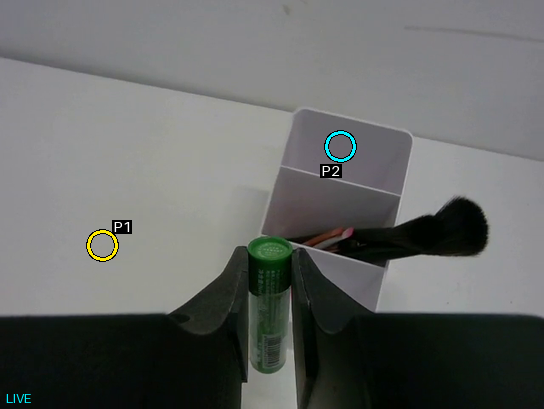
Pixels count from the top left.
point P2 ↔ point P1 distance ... 24.9cm
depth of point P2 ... 28.3cm
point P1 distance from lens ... 33.2cm
